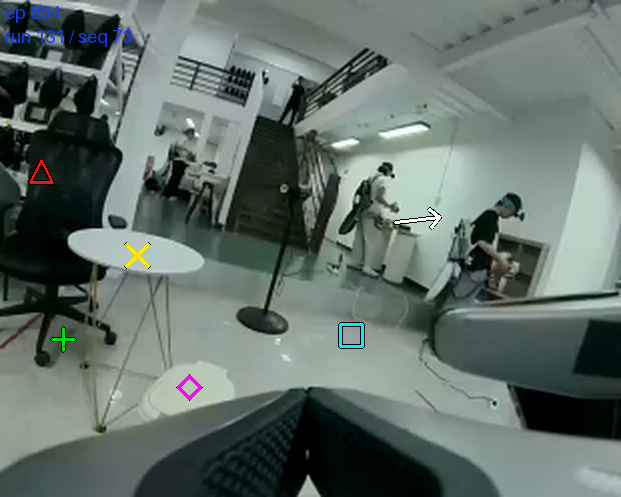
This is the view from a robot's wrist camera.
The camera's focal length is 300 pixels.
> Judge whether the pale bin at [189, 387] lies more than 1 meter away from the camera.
no
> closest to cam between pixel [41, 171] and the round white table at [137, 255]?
round white table at [137, 255]
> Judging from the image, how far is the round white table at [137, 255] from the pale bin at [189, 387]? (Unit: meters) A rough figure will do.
0.5
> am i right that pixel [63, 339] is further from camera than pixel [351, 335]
no
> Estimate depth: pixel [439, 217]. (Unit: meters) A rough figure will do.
4.1
